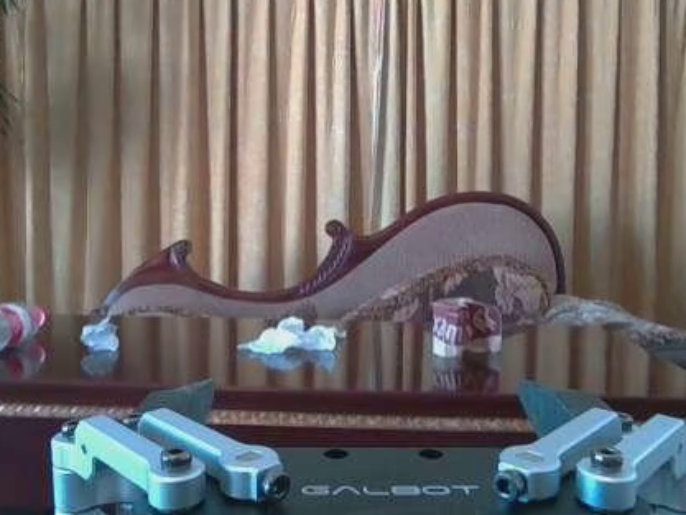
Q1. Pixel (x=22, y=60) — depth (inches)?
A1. The depth is 110.6 in.

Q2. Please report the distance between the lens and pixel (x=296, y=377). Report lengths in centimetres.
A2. 75.2 cm, roughly.

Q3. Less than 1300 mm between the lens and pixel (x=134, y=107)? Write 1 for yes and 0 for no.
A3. 0

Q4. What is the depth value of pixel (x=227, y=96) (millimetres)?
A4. 2795 mm or so.

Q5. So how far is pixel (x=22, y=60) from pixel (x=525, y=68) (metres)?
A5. Approximately 2.213 m.

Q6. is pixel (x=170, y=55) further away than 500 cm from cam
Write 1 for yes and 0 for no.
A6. 0

